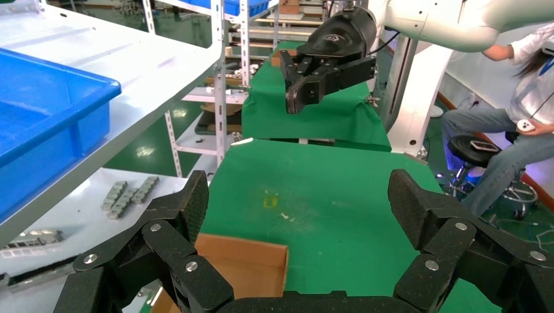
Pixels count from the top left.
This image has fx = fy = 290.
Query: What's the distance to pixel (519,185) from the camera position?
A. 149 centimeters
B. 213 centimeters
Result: B.
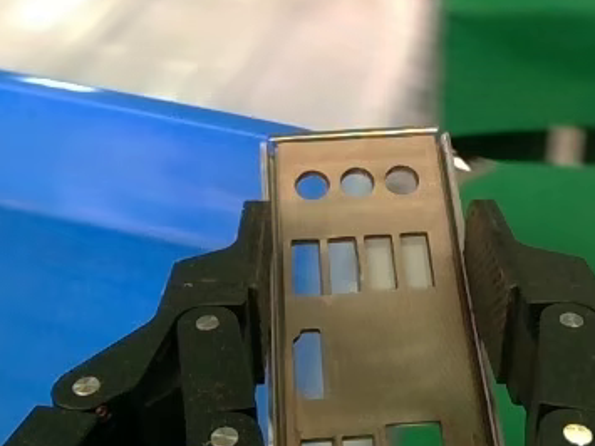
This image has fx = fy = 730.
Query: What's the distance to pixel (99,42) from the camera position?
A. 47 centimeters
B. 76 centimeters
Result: A.
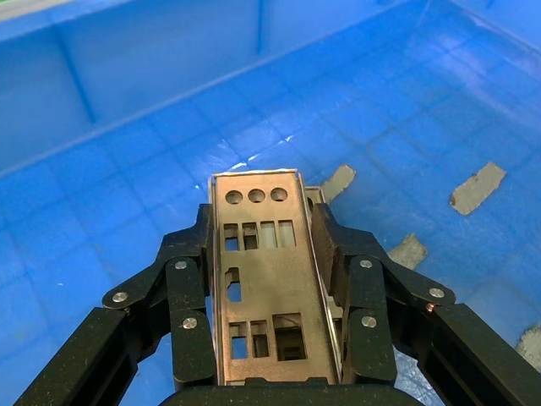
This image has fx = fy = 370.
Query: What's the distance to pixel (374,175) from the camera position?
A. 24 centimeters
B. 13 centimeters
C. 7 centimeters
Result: A.
